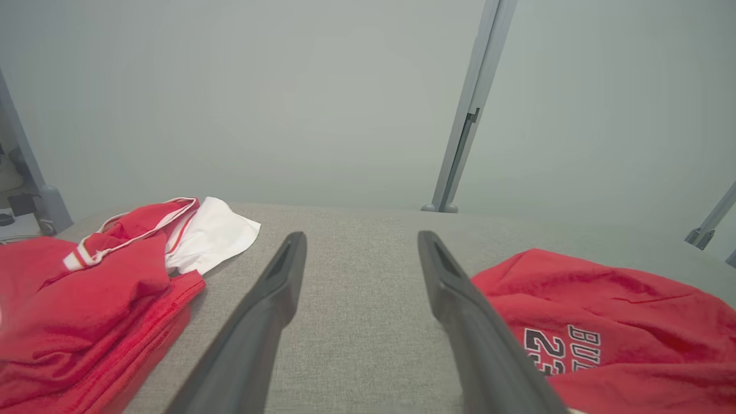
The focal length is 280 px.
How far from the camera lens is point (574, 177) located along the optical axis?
80.8cm

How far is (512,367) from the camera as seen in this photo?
6.0 centimetres

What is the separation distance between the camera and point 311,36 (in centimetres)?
56.2

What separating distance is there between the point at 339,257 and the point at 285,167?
1.451ft

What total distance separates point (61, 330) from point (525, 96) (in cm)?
85.2

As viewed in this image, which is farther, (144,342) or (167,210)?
(167,210)

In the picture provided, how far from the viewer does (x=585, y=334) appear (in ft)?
0.716

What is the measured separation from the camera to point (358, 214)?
0.437 meters

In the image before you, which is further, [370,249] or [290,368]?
[370,249]

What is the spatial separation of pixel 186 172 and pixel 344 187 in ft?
1.253

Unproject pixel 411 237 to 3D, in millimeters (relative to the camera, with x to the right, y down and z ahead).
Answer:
(59, 23, 386)

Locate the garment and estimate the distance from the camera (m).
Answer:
(604, 322), 0.218 m

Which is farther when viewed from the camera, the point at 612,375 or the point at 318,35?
the point at 318,35

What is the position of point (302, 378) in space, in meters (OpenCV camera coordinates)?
(-0.047, 0.115, 0.203)

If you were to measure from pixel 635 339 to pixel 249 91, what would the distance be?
2.330 feet

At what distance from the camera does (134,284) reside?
192mm

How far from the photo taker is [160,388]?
0.186 metres

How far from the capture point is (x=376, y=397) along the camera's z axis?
0.649 feet
